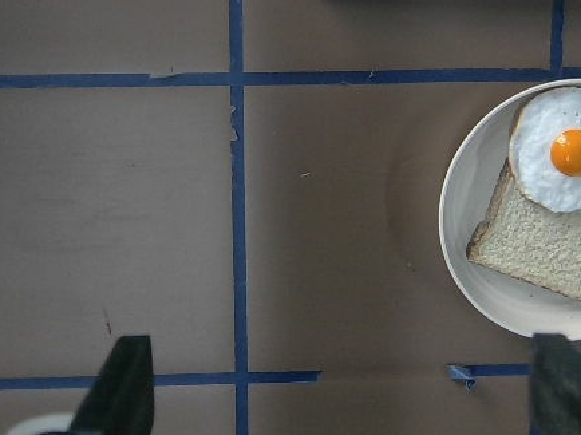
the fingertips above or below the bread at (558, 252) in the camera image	below
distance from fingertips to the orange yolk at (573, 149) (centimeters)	34.0
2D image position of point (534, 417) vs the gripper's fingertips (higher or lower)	lower
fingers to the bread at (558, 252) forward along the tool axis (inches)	11.9
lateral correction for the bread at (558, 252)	right
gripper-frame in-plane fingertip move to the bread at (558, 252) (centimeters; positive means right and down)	(18.9, 7.0)
